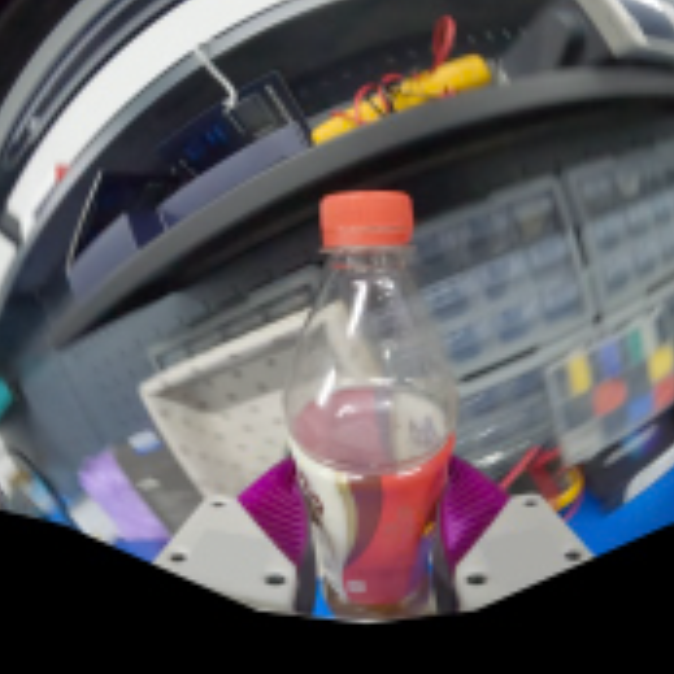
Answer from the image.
**What depth would a depth sensor at the camera report for the cluttered desk at x=516, y=270 (cm)? Digits only.**
32.5

**Which one is farther, camera-wise: the orange-red cap at x=372, y=220 or the point at x=149, y=535?**
point at x=149, y=535

**Could you check which is nearer to the camera, the point at x=566, y=329 or the point at x=364, y=204?**
point at x=364, y=204

**farther from camera: the point at x=625, y=196 or the point at x=224, y=298?**
point at x=224, y=298

**Report the depth value at the point at x=520, y=418. [cm] Digits only.**
37.7

